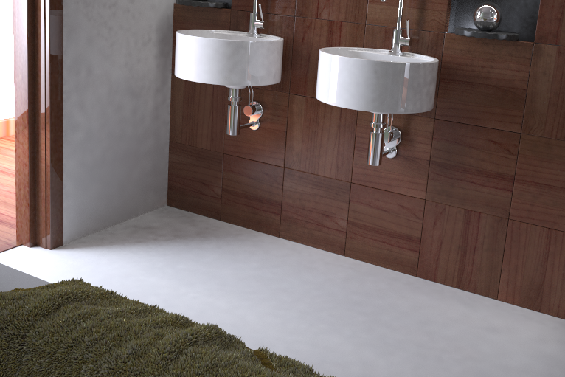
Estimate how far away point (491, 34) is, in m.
2.29
